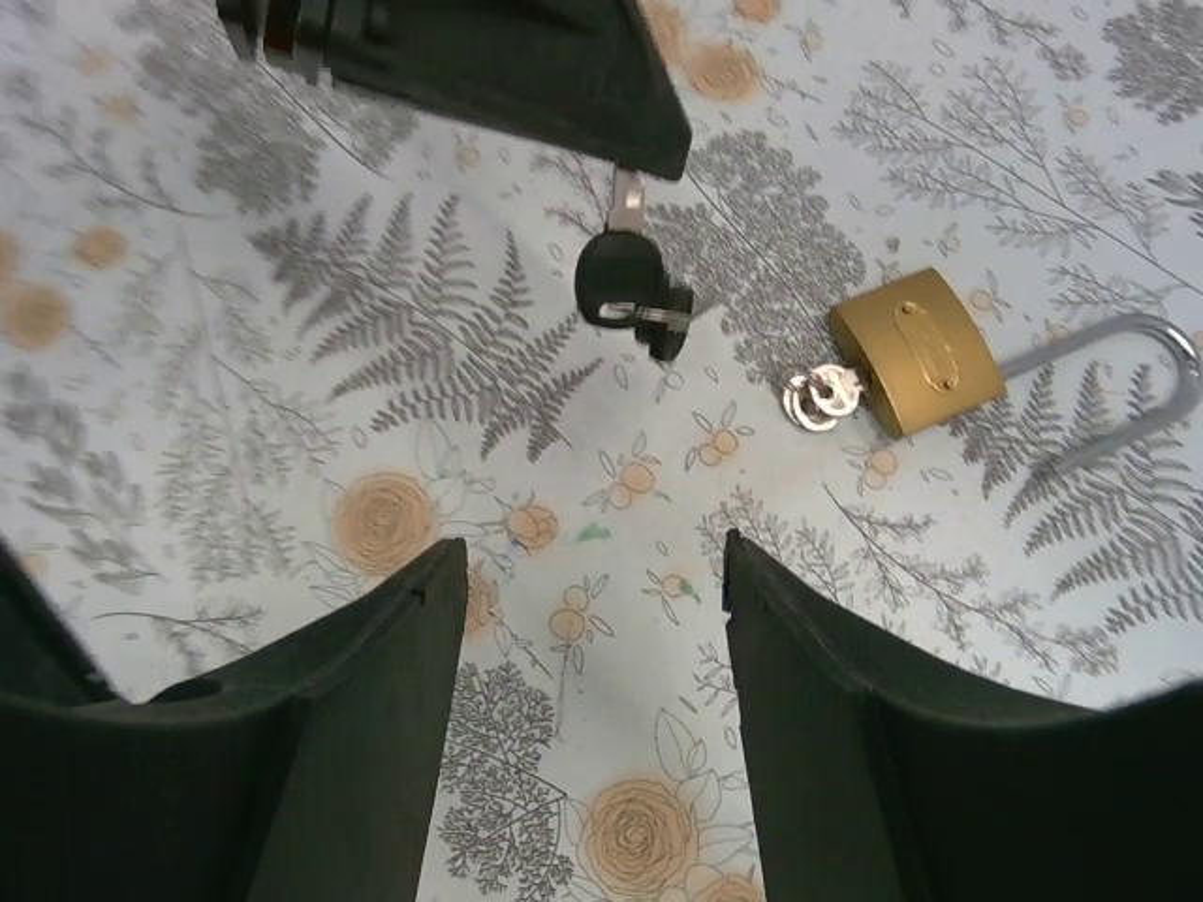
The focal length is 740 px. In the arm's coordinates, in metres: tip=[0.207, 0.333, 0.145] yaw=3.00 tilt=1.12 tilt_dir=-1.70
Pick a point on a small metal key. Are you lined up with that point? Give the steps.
Small metal key: at (624, 286)
Where the gripper would land if lowered straight down: (611, 594)
Gap right in the image: about 0.007 m
Gap up in the image: about 0.065 m
Image right, in the arm's axes = (cos(yaw), sin(yaw)) = (cos(3.00), sin(3.00)) = (-0.990, 0.141)
Image up, in the arm's axes = (-sin(yaw), cos(yaw)) = (-0.141, -0.990)
Move = gap right * image right + gap up * image up = 0.007 * (-0.990, 0.141) + 0.065 * (-0.141, -0.990) = (-0.016, -0.063) m
Goal = tip + move = (0.207, 0.333) + (-0.016, -0.063) = (0.191, 0.270) m
Length of the move = sqrt((-0.016)^2 + (-0.063)^2) = 0.065 m
Lined up (within 0.02 m)? 0.065 >= 0.02, so no
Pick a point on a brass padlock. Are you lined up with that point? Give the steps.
Brass padlock: at (916, 348)
Where the gripper would land if lowered straight down: (611, 594)
Gap right in the image: about 0.114 m
Gap up in the image: about 0.088 m
Image right, in the arm's axes = (cos(yaw), sin(yaw)) = (cos(3.00), sin(3.00)) = (-0.990, 0.141)
Image up, in the arm's axes = (-sin(yaw), cos(yaw)) = (-0.141, -0.990)
Move = gap right * image right + gap up * image up = 0.114 * (-0.990, 0.141) + 0.088 * (-0.141, -0.990) = (-0.125, -0.071) m
Goal = tip + move = (0.207, 0.333) + (-0.125, -0.071) = (0.082, 0.262) m
Length of the move = sqrt((-0.125)^2 + (-0.071)^2) = 0.144 m
Lined up (within 0.02 m)? 0.144 >= 0.02, so no
